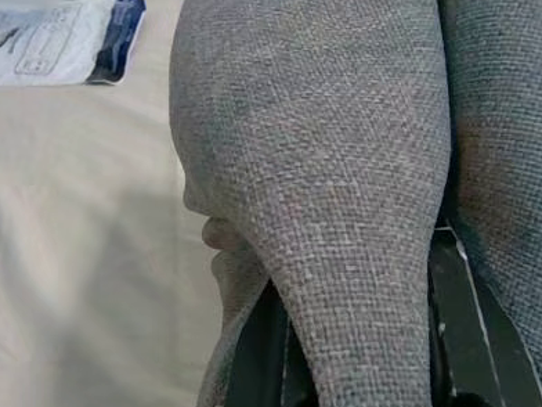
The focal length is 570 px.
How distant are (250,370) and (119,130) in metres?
0.542

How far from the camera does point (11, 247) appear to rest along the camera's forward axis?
48.2 centimetres

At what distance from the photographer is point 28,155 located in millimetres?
562

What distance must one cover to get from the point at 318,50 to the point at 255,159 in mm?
24

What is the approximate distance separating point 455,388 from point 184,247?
1.352 ft

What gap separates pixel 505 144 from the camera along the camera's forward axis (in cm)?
8.6

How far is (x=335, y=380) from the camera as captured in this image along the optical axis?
6.4 centimetres

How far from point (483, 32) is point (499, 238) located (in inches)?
1.43

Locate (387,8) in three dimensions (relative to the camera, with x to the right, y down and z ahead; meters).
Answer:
(0.020, -0.033, 0.094)

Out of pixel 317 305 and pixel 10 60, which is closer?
pixel 317 305

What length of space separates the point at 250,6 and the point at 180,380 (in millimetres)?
329

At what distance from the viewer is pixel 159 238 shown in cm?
47.2

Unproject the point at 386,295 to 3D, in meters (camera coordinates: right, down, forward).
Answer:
(0.014, 0.011, 0.068)

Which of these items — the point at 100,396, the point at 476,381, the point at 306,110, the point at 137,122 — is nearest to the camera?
the point at 476,381

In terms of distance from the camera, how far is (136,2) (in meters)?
0.747

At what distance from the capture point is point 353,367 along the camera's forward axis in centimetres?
6.4

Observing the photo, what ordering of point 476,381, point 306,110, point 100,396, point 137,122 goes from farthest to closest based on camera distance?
1. point 137,122
2. point 100,396
3. point 306,110
4. point 476,381

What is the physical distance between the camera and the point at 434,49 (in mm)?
91

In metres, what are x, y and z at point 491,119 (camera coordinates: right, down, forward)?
(0.036, -0.014, 0.088)

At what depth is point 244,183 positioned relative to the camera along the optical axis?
79 mm

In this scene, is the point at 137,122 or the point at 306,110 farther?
the point at 137,122

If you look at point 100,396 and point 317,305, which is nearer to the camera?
point 317,305
